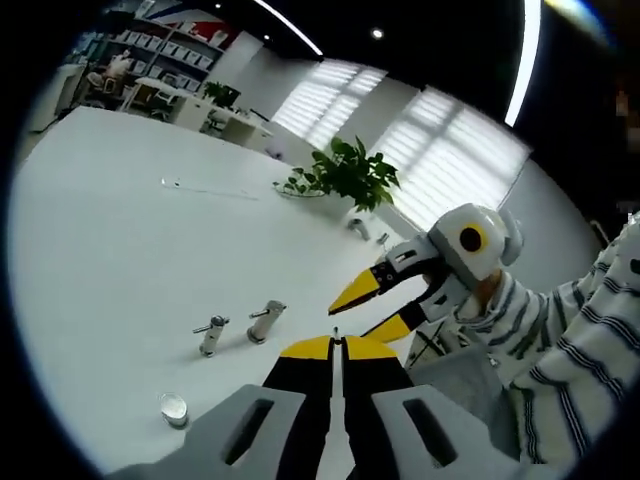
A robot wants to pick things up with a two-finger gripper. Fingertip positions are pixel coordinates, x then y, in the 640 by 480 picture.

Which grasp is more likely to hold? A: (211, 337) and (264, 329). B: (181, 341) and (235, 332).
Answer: B

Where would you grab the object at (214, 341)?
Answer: [[207, 318], [215, 357]]

